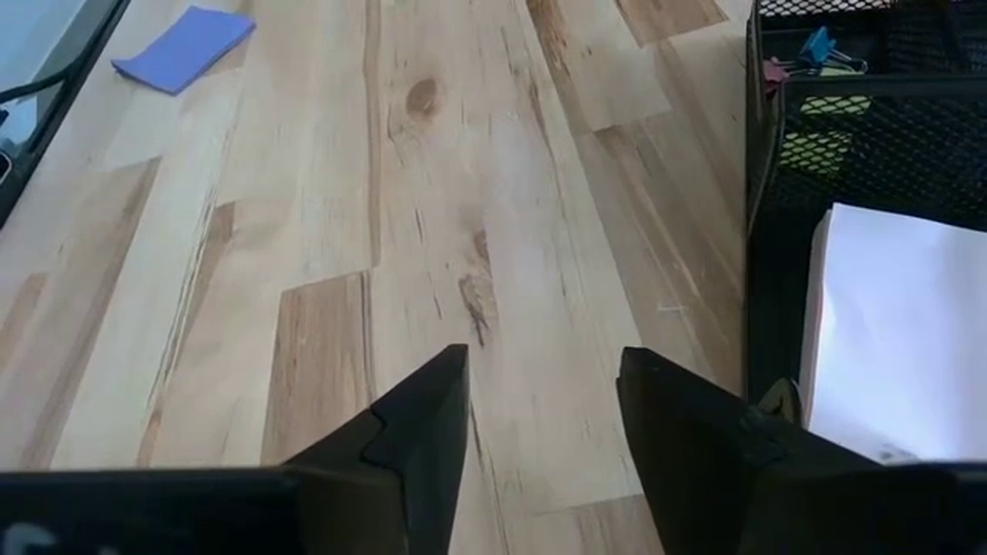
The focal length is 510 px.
The gripper tips — how far from the organizer at pixel 869,141 (millimetres)? 108
